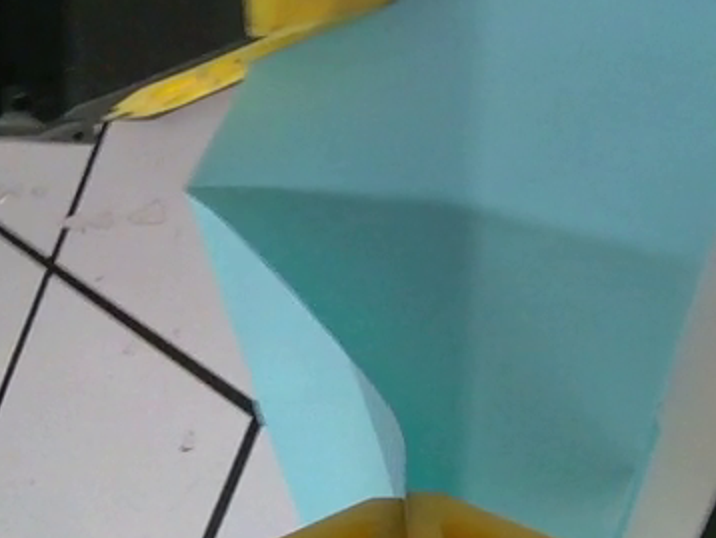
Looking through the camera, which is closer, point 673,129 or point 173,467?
point 673,129

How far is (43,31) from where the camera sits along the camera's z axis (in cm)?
14.3

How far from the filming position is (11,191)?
270 mm

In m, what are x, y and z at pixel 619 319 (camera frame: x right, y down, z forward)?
(0.048, 0.009, 0.145)

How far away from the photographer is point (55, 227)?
0.827ft

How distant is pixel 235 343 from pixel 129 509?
0.056 meters

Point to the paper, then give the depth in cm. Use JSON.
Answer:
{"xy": [549, 181], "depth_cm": 15.6}

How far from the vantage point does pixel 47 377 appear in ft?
0.794

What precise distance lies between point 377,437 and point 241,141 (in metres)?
0.078

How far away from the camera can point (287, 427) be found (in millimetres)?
183

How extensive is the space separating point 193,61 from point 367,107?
0.049m

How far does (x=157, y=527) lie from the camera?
0.205 meters

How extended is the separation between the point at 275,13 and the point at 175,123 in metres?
0.095

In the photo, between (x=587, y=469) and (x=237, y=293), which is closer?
(x=587, y=469)

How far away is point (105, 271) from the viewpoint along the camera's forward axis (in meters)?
0.234

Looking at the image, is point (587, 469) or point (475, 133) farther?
point (475, 133)

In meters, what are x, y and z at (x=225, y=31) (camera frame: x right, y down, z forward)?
(-0.023, -0.042, 0.139)

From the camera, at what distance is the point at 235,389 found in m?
0.198
